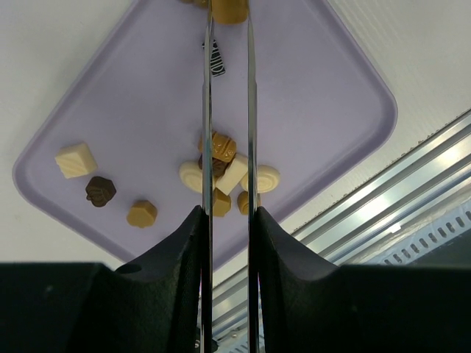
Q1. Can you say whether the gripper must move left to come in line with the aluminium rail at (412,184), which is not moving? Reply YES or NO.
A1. NO

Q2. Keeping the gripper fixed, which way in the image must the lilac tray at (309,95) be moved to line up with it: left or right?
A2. Left

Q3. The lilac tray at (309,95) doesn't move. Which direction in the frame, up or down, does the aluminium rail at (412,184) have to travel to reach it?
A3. Up

